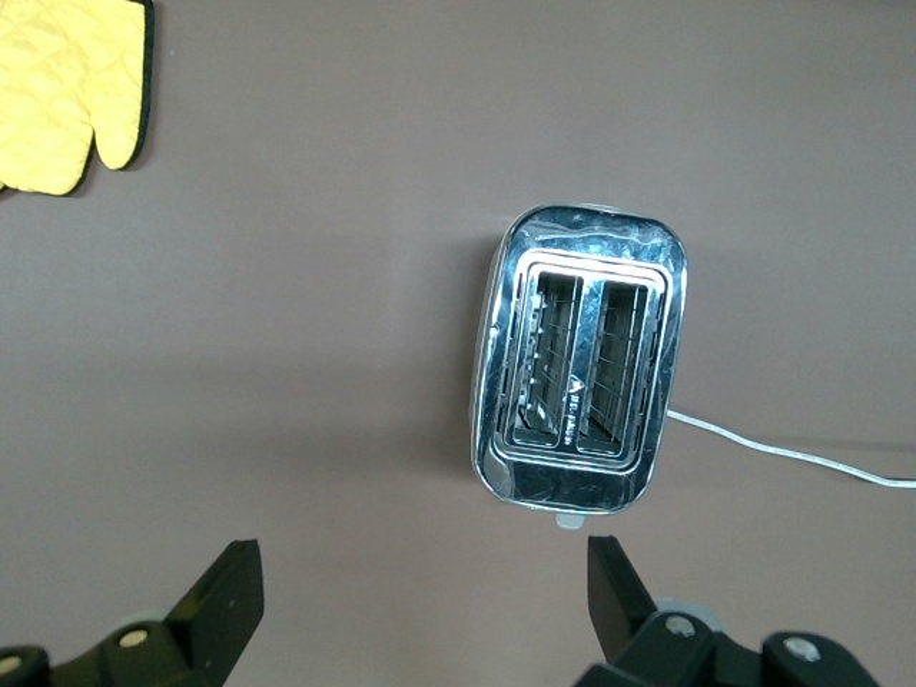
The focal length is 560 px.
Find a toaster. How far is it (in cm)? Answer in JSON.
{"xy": [581, 377], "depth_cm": 44.1}
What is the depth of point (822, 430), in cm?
62.6
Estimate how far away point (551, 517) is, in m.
0.64
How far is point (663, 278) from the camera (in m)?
0.43
